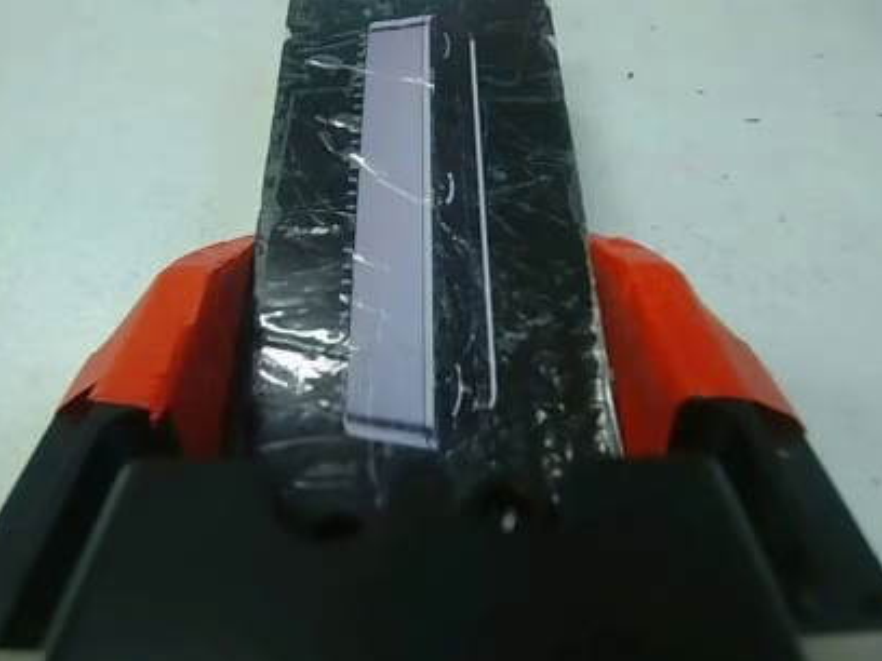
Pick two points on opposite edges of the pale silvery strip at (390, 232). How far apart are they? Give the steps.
Actual size ≈ 1.4 cm
Opposite edges: (355, 233), (431, 232)
Size in the image = √((431 − 355)² + (233 − 232)²) = 76 px
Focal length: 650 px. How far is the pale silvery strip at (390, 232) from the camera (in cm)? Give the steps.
Distance = focal length × actual size ÷ size in the image = 650 × 1.4 ÷ 76 = 12.0 cm
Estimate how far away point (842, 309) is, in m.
0.141
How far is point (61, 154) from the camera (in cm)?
15.2
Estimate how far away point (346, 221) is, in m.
0.118
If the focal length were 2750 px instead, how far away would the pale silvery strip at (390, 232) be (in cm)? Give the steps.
Distance = focal length × actual size ÷ size in the image = 2750 × 1.4 ÷ 76 = 50.7 cm
